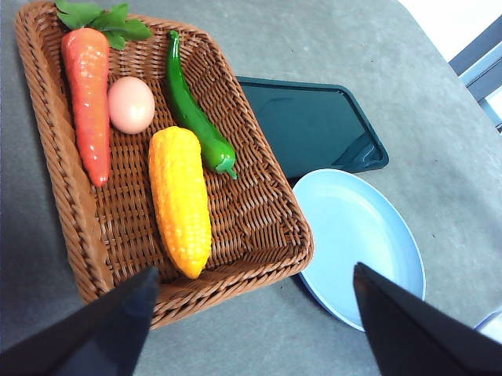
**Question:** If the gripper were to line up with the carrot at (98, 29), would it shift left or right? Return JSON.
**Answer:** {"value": "left"}

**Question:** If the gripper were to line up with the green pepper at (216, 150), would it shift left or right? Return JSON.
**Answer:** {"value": "left"}

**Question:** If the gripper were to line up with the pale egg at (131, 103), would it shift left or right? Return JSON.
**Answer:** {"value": "left"}

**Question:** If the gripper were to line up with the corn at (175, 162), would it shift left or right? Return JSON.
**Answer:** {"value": "left"}

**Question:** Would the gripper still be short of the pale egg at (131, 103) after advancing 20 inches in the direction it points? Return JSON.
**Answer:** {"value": false}

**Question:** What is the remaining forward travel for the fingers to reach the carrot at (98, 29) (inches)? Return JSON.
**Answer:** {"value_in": 10.2}

